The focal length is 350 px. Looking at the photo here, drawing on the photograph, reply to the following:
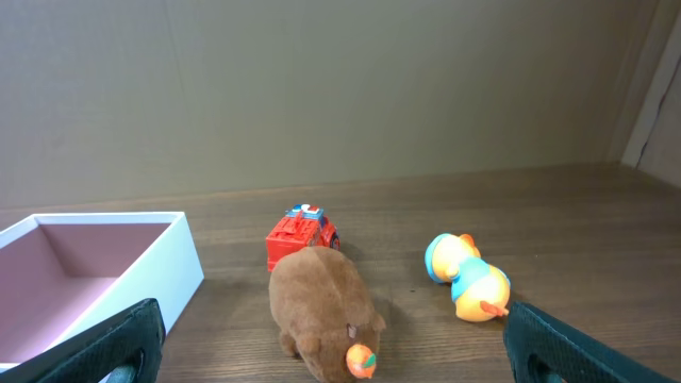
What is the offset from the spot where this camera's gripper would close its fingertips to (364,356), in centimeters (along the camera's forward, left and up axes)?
(15.0, -1.9, -8.4)

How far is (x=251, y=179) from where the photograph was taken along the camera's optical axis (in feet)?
2.060

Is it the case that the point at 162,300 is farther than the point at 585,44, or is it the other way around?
the point at 585,44

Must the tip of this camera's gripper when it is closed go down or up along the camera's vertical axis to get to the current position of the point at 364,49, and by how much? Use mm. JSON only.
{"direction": "up", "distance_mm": 253}

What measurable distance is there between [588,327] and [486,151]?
365 mm

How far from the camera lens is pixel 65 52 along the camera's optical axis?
0.523 meters

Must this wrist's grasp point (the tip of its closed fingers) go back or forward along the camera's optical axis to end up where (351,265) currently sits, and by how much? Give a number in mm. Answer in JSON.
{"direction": "forward", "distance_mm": 205}

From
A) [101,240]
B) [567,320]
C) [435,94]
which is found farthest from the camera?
[435,94]

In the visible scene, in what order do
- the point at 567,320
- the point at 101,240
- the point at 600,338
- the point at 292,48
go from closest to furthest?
the point at 600,338
the point at 567,320
the point at 101,240
the point at 292,48

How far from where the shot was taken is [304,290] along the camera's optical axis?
273 mm

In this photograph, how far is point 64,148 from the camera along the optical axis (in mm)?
591

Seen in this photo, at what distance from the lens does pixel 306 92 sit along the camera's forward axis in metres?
0.561

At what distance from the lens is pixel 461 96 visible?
57.1 cm

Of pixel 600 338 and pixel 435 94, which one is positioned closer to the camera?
pixel 600 338

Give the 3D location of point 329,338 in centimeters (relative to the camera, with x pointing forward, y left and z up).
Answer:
(25.3, 0.6, -10.9)

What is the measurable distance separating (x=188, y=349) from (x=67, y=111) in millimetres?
480

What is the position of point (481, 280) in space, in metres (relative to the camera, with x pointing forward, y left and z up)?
(0.307, -0.129, -0.081)

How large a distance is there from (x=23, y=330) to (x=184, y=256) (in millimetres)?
180

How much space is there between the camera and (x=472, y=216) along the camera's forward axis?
49.7 centimetres

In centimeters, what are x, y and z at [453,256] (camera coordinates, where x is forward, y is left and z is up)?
(35.1, -11.8, -6.8)

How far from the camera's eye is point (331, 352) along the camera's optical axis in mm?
251

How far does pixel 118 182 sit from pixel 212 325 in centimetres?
41.6

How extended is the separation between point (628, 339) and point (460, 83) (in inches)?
16.04

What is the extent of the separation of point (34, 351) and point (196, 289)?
0.495 feet

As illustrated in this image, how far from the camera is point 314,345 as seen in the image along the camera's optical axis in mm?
253

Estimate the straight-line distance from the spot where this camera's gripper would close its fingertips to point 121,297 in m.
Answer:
0.251

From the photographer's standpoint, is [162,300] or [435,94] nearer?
[162,300]
